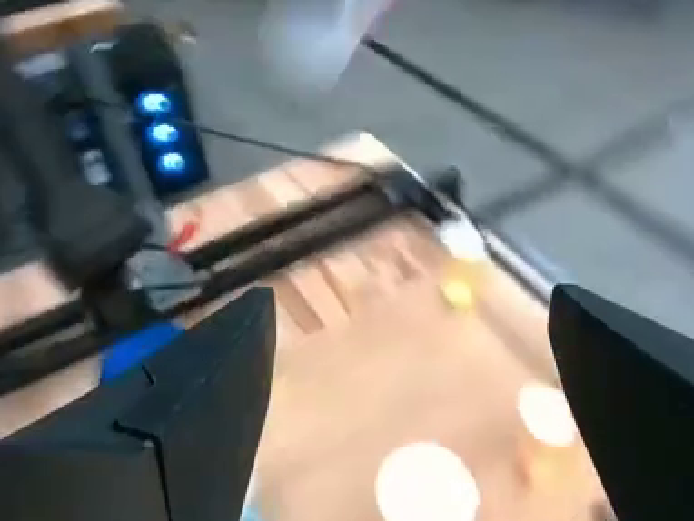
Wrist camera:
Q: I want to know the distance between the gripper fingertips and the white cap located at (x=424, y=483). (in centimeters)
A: I estimate 19 cm.
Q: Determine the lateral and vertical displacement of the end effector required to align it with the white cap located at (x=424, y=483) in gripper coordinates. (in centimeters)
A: You'd move 1 cm to the right and 16 cm down.
